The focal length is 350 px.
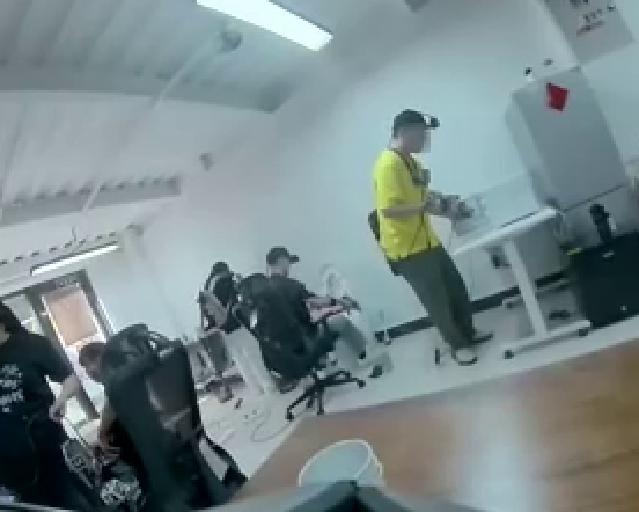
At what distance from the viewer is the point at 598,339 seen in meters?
1.543

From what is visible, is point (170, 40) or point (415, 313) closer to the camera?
point (170, 40)

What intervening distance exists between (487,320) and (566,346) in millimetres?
973

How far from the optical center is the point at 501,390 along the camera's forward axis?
0.464 meters

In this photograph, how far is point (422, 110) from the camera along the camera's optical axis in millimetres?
2852

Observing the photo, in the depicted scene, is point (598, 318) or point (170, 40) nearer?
point (598, 318)

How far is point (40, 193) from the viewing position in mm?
3084

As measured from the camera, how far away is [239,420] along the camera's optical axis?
3.147m

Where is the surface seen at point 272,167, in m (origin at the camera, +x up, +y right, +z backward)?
(0.952, -0.515, -3.762)

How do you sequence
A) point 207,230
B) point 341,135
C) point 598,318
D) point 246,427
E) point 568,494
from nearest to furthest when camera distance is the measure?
1. point 568,494
2. point 598,318
3. point 246,427
4. point 341,135
5. point 207,230

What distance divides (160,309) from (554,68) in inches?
219.56

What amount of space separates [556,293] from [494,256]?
0.613 metres

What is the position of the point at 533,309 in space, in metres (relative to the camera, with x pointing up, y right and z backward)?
(-0.293, 1.250, -1.802)

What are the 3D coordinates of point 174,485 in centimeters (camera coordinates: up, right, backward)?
(-76.8, -51.4, -101.3)

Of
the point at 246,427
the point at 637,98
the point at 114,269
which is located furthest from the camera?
the point at 114,269

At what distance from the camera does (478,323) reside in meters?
2.687

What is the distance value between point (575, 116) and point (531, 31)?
3.146 ft

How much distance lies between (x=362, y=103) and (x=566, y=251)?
2.176m

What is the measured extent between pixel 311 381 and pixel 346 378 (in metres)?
0.548

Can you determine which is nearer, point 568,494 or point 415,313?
point 568,494

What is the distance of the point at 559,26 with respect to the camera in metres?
2.064

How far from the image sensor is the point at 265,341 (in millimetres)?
2468

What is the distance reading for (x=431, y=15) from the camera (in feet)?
8.715
